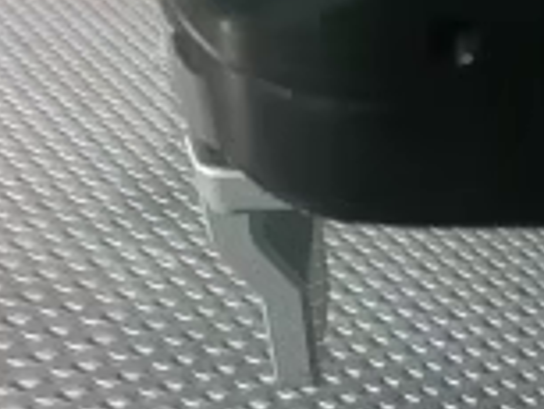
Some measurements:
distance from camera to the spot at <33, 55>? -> approximately 30.4 inches
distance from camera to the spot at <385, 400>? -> approximately 20.5 inches
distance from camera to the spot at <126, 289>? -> approximately 22.3 inches
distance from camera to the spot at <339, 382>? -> approximately 20.8 inches
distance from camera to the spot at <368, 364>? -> approximately 21.4 inches
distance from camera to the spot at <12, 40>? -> approximately 30.8 inches
